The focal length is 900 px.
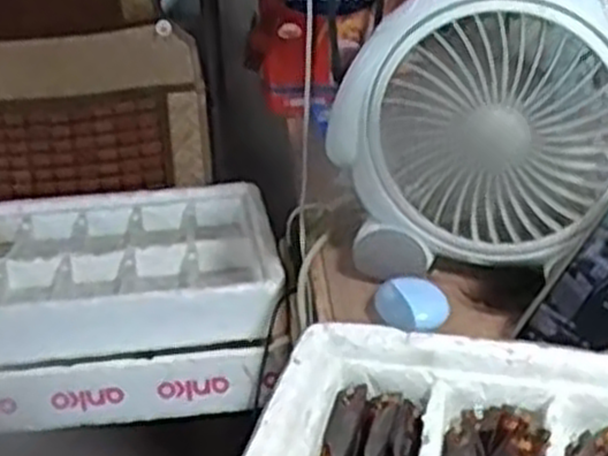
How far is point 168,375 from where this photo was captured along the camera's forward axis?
0.812m

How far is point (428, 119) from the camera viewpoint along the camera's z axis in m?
0.701

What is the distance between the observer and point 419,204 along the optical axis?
721 mm

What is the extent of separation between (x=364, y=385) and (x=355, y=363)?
0.048 ft

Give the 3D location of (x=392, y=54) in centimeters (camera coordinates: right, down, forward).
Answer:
(6.7, -13.1, 67.8)

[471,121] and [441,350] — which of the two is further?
[471,121]

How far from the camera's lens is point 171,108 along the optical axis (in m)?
1.219

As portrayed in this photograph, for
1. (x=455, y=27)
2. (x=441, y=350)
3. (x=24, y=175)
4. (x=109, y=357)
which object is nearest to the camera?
(x=441, y=350)

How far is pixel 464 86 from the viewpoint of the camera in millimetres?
681

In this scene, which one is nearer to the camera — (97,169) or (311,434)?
(311,434)

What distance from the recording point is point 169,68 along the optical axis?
1226 mm

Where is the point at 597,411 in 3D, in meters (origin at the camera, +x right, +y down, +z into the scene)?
(0.172, 0.108, 0.529)

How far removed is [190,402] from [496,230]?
325 millimetres

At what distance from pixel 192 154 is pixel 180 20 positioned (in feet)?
0.623

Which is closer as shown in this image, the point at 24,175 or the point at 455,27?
the point at 455,27

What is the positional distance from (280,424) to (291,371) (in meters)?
0.048

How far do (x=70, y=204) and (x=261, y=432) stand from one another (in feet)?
2.399

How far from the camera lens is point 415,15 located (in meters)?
0.663

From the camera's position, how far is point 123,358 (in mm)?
806

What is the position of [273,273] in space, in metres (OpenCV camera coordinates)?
(-0.029, 0.043, 0.857)

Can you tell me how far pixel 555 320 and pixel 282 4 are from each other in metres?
0.583

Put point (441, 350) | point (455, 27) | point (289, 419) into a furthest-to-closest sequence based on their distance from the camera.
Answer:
point (455, 27) → point (441, 350) → point (289, 419)

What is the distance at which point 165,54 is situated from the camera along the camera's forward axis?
123.0 cm
